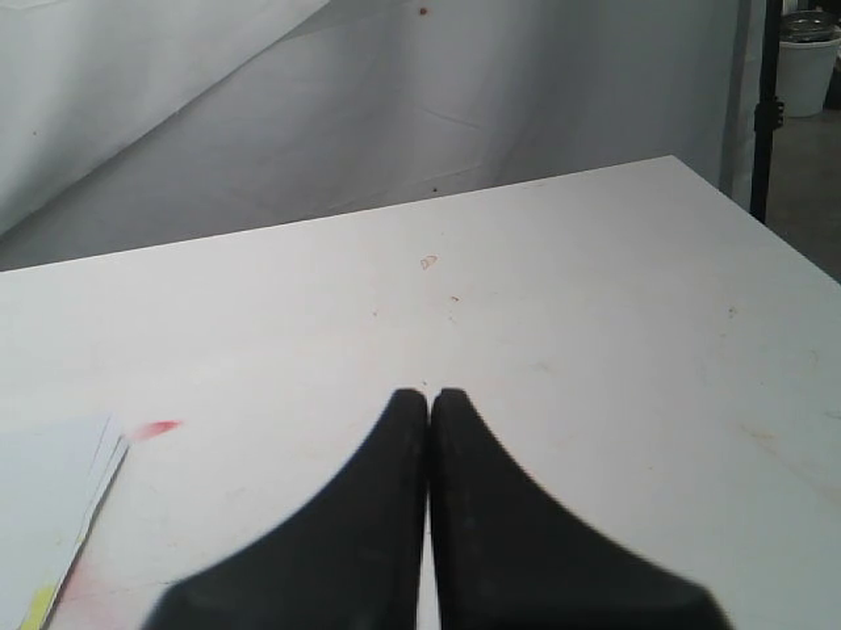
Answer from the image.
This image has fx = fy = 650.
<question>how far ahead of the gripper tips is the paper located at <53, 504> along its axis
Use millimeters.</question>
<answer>About 209 millimeters, forward only.</answer>
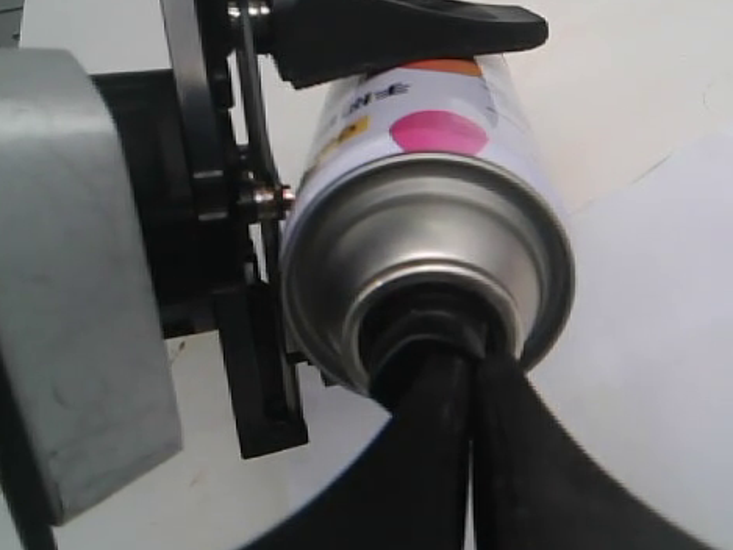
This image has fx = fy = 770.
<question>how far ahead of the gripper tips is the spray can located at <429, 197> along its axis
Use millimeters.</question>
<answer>About 32 millimeters, forward only.</answer>
